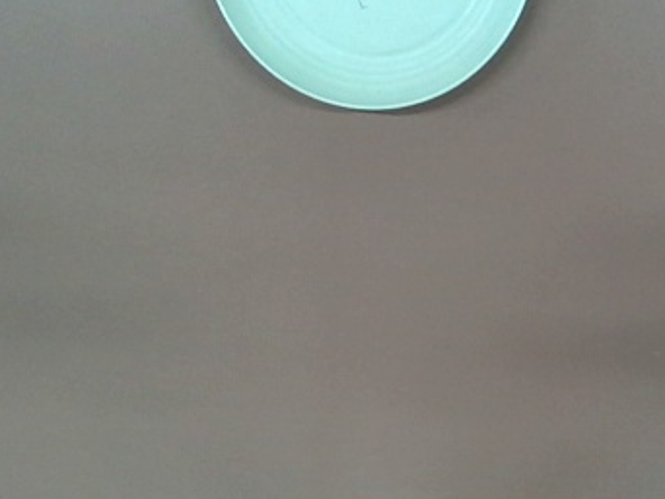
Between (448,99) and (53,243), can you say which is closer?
(448,99)

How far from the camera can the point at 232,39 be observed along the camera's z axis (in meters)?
0.568

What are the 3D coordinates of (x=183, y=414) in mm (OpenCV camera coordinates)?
(-124, 141, 663)

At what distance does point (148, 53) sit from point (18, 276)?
0.702 ft

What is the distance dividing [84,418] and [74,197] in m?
0.194

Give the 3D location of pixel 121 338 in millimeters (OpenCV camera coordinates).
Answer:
(-170, 74, 651)

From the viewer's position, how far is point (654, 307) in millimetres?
575

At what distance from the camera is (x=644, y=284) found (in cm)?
57.1

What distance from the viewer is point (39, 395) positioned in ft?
2.220

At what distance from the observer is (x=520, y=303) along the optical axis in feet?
1.938

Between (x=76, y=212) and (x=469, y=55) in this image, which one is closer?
(x=469, y=55)

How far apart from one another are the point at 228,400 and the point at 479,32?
36.3 cm

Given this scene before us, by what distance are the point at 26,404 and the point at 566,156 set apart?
0.496 meters

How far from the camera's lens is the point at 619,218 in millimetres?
560

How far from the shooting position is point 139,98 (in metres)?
0.591

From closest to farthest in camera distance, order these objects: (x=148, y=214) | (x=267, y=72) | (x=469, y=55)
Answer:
(x=469, y=55) → (x=267, y=72) → (x=148, y=214)

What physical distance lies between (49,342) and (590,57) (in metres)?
0.490

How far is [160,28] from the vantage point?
1.883 feet

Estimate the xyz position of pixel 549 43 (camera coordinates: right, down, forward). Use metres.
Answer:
(0.158, -0.150, 0.533)

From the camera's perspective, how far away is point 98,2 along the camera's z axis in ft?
1.888

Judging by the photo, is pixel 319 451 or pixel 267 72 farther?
pixel 319 451

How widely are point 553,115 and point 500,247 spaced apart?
0.359 ft

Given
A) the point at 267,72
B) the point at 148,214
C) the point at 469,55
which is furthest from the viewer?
the point at 148,214
